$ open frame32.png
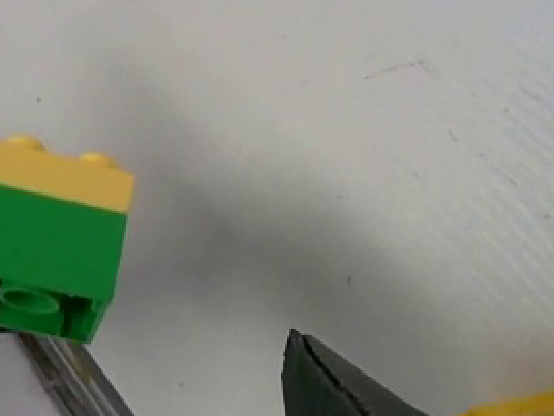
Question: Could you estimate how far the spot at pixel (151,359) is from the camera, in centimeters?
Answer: Looks like 36.9 centimeters.

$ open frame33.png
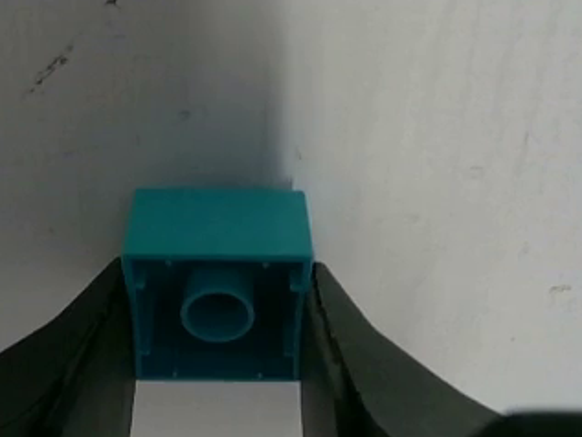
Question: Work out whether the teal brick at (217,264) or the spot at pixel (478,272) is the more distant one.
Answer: The spot at pixel (478,272), by depth.

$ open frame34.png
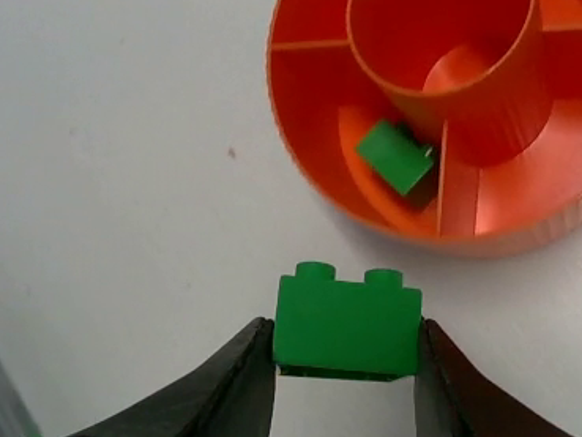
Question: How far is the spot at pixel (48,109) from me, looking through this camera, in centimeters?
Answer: The camera is 43.7 centimeters from the spot at pixel (48,109).

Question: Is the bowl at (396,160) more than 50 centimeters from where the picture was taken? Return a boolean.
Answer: False

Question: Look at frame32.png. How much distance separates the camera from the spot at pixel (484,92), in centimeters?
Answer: Estimated at 27.0 centimeters.

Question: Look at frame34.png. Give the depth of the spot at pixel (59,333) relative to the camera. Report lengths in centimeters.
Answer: Its depth is about 40.4 centimeters.

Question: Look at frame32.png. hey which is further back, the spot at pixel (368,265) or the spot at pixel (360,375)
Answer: Looks like the spot at pixel (368,265).

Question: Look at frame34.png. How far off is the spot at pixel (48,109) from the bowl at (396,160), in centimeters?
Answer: Estimated: 27.4 centimeters.

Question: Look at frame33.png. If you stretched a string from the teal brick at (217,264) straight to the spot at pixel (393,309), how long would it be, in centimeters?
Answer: About 5.7 centimeters apart.

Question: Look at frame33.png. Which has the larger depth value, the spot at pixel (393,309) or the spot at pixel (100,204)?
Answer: That's the spot at pixel (393,309).

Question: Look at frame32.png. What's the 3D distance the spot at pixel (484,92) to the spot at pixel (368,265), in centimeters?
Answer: About 7.1 centimeters.

